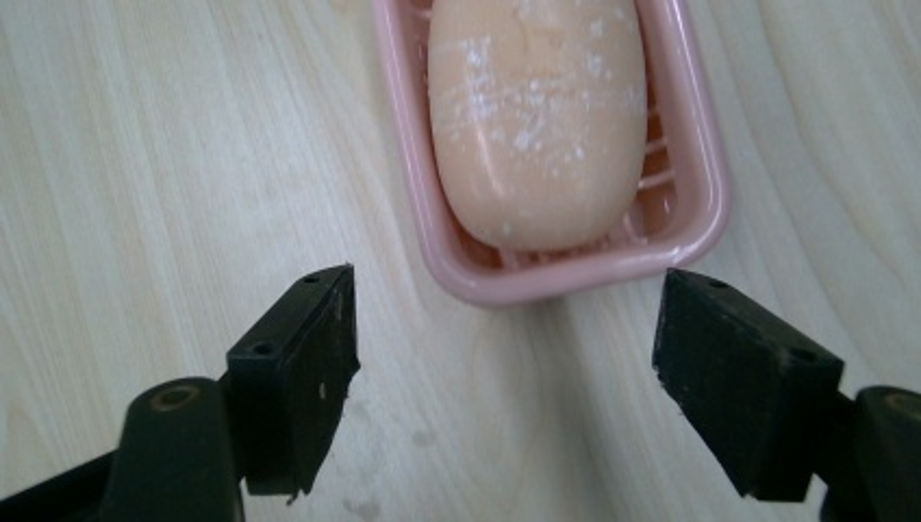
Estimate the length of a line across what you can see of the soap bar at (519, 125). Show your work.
Real size ≈ 5.6 cm
Edge pixels: (431, 125), (644, 125)
Size in the image = 644 - 431 = 213 px
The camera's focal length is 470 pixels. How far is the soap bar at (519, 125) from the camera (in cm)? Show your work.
Distance from the camera = focal length × real size / size in the image = 470 × 5.6 / 213 = 12.4 cm
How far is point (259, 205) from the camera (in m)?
0.171
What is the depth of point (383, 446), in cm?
16.2
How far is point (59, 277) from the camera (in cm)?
17.8
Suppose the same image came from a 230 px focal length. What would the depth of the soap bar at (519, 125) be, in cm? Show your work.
Distance from the camera = focal length × real size / size in the image = 230 × 5.6 / 213 = 6.0 cm
